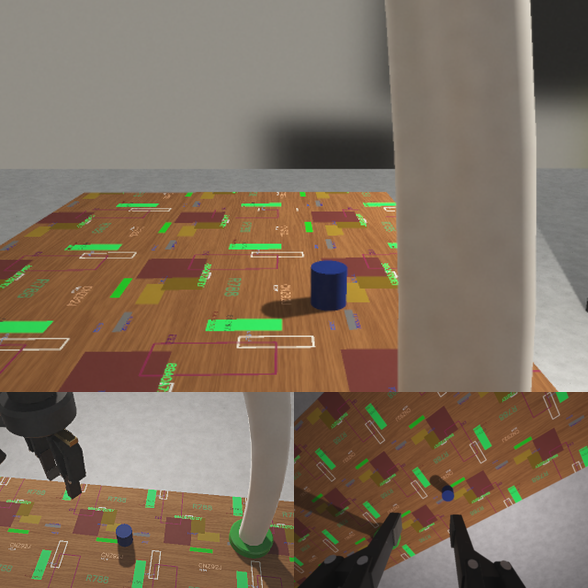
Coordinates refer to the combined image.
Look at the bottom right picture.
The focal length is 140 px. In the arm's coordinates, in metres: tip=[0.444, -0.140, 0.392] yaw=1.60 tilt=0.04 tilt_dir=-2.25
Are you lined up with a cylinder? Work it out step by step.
Cylinder: at (447, 493)
Going straight down, the gripper lands at: (438, 456)
Gap right in the image ~ 0.030 m
Gap up in the image ~ -0.098 m
Image right, in the arm's axes = (cos(yaw), sin(yaw)) = (cos(1.60), sin(1.60)) = (-0.029, 1.000)
Image up, in the arm's axes = (-sin(yaw), cos(yaw)) = (-1.000, -0.029)
Move = gap right * image right + gap up * image up = 0.030 * (-0.029, 1.000) + (-0.098) * (-1.000, -0.029) = (0.097, 0.033) m
Target = tip + move = (0.444, -0.140) + (0.097, 0.033) = (0.541, -0.107) m
Distance to move = sqrt(0.097**2 + 0.033**2) = 0.102 m
Lined up (within 0.02 m)? 0.102 >= 0.02, so no
